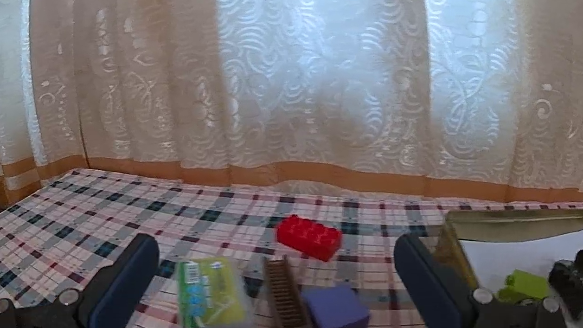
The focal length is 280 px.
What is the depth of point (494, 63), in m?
0.266
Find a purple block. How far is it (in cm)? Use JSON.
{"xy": [336, 313], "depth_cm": 17.5}
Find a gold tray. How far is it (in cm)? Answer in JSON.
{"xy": [515, 218], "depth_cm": 22.5}
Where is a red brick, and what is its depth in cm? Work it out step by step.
Pixel: (309, 244)
Endpoints: (276, 226), (338, 249)
Size in the image = √((338 − 276)² + (249 − 226)²) = 66 px
Real size ≈ 6.8 cm
Distance = focal length × real size ÷ size in the image = 280 × 6.8 ÷ 66 = 28.8 cm
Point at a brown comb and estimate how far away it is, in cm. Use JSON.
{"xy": [286, 302], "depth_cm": 19.4}
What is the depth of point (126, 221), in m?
0.315
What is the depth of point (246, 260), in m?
0.261
